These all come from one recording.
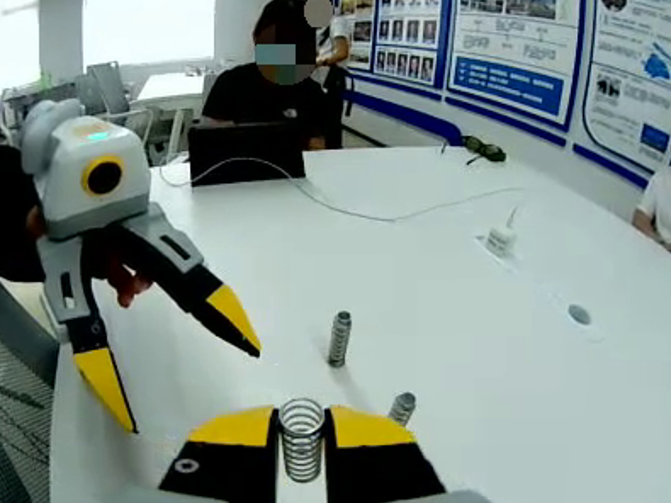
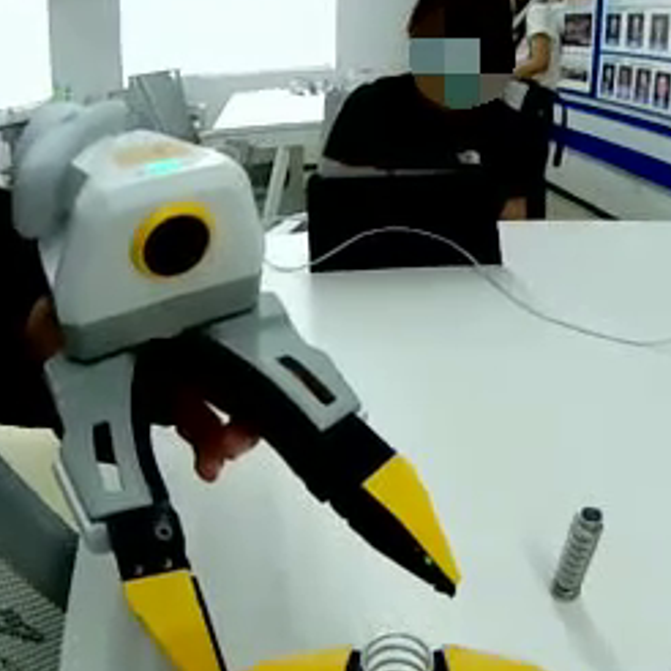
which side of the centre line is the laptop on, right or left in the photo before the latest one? left
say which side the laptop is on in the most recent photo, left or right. right
